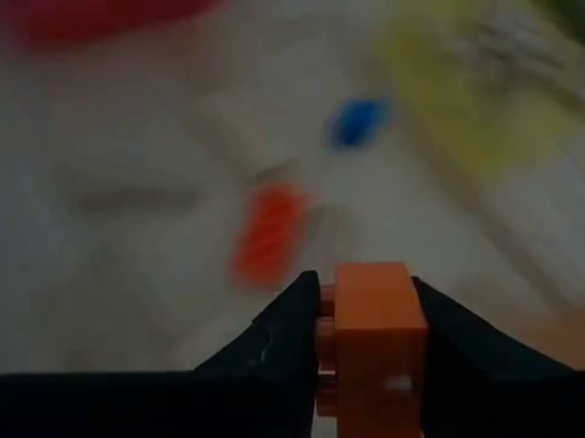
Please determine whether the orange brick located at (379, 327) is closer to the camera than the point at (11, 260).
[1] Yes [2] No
[1]
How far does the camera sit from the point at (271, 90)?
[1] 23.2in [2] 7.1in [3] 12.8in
[3]
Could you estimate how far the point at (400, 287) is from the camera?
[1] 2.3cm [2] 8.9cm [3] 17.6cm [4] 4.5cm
[2]
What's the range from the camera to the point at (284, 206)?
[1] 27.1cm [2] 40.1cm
[1]
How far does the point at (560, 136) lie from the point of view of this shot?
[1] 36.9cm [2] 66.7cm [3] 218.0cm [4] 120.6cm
[1]
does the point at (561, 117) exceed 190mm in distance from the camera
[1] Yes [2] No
[1]
